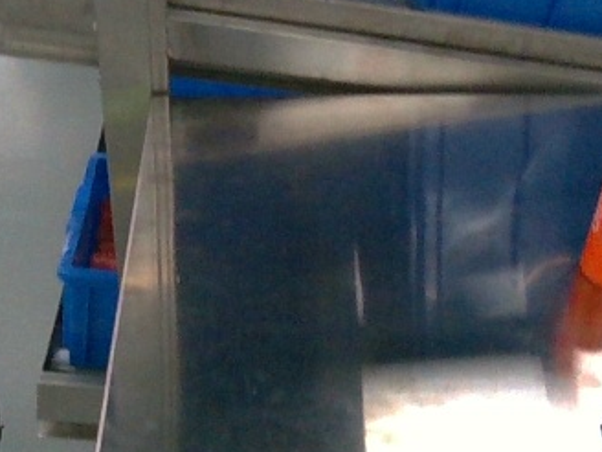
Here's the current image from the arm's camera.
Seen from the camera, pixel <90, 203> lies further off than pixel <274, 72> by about 37cm.
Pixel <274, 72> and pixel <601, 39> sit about 35cm from each other.
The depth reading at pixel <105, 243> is 110cm.
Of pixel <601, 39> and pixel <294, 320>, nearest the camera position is pixel <294, 320>.
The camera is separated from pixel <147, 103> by 71cm.
